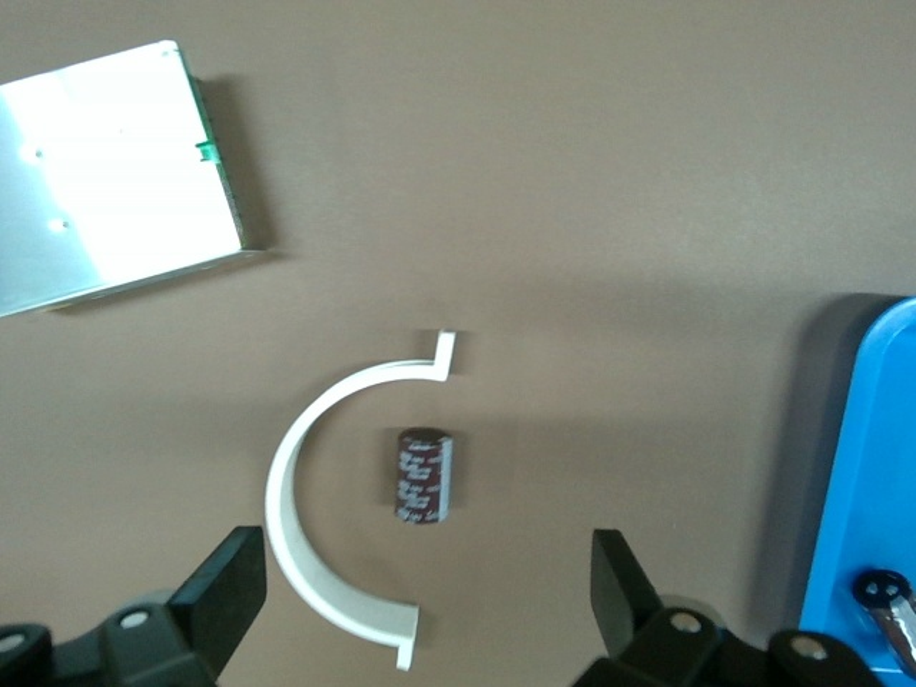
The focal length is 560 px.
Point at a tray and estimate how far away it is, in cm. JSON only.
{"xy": [875, 473], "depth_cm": 32.9}
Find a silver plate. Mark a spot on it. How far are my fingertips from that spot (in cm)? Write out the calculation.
Where the fingertips would meet: pixel (427, 559), depth ≈ 16.4 cm
Silver plate: pixel (102, 181), depth ≈ 25.9 cm
Ahead = object depth - fingertip depth = 25.9 - 16.4 = 9.5 cm
Right of the fingertips ≈ -15.9 cm
Down from the fingertips ≈ -14.2 cm
Total distance = √(ahead² + right² + down²) = √(9.5² + (-15.9)² + (-14.2)²) = 23.3 cm
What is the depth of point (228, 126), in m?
0.291
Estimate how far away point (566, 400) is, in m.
0.321
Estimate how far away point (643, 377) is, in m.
0.319
